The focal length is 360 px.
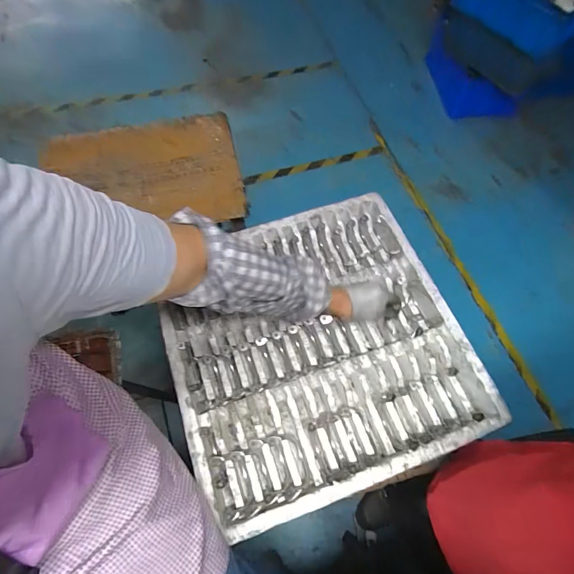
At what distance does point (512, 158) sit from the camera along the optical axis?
190.1 cm

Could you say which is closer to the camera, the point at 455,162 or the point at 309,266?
the point at 309,266

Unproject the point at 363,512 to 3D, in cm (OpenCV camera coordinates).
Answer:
(22.1, 65.4, 104.9)

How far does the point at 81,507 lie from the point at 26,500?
0.077 meters

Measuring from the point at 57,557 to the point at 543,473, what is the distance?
1.827 feet

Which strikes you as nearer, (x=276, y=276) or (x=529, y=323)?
(x=276, y=276)

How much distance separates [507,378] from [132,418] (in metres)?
1.253

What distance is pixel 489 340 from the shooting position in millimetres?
1310

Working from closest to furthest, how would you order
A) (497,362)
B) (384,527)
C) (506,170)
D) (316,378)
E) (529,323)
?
(316,378) → (384,527) → (497,362) → (529,323) → (506,170)

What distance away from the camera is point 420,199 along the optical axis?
5.222 ft

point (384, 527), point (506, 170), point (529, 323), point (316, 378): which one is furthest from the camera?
point (506, 170)

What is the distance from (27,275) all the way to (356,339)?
620 millimetres

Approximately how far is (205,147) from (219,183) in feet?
0.418

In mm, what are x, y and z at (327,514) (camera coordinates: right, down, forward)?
(119, 667, 1059)

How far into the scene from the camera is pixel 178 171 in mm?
1000

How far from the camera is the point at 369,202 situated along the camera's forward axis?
33.15 inches

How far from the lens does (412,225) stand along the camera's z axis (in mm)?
1555

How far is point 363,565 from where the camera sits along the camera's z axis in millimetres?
965

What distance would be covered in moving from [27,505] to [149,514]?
139 millimetres

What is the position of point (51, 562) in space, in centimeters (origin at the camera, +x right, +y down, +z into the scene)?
(-26.2, 30.7, 40.2)

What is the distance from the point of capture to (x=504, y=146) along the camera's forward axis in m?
1.938

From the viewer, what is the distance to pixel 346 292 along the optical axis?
1.916 feet

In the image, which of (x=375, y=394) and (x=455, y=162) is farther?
(x=455, y=162)
